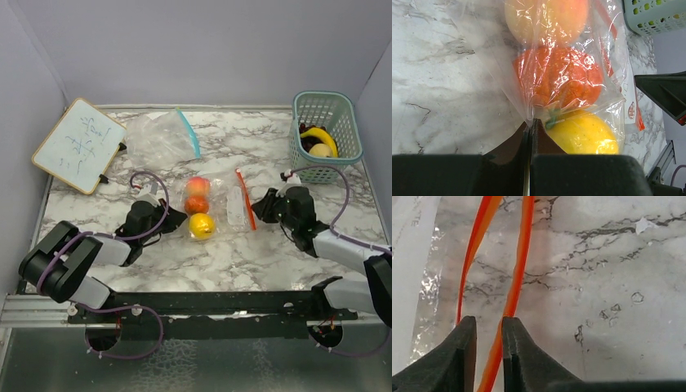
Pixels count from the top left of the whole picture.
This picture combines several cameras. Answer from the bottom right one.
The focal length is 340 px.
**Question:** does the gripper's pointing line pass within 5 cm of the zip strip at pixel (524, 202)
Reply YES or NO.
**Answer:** YES

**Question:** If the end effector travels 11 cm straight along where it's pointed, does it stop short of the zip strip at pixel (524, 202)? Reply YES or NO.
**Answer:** NO

